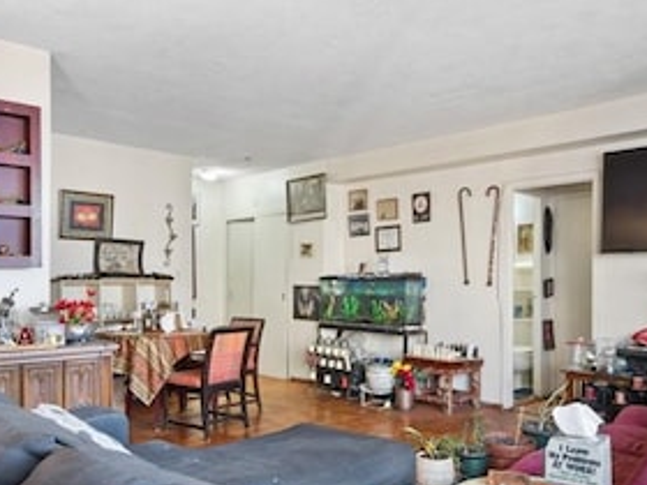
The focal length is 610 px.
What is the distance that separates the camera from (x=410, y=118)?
5.47m

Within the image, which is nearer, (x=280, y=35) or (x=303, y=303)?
(x=280, y=35)

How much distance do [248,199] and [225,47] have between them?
4.55 meters

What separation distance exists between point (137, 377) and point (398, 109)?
9.99 feet

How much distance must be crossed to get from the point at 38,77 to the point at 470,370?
169 inches

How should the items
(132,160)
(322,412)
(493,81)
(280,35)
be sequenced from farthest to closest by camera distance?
1. (132,160)
2. (322,412)
3. (493,81)
4. (280,35)

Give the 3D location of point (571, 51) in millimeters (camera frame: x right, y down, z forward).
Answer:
(1561, -1182, 3863)

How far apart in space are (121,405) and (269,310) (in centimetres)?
305

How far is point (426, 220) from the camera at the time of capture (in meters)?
6.48

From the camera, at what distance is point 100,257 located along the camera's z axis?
634cm

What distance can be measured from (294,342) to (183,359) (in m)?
2.46

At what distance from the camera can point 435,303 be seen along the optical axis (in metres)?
6.36

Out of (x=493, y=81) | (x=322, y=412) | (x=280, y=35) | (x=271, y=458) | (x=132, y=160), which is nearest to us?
(x=271, y=458)

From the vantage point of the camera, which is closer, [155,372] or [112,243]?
[155,372]

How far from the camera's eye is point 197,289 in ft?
26.2

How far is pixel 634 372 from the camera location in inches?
173

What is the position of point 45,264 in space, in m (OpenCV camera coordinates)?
(-1.78, 0.15, 3.97)

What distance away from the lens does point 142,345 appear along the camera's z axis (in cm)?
487

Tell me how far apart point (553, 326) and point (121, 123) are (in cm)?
482

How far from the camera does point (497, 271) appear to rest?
5852 mm

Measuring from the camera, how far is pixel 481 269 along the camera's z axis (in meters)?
5.97

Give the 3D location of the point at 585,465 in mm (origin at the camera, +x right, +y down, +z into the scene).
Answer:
(875, 746, 1984)

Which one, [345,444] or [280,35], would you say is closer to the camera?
[345,444]
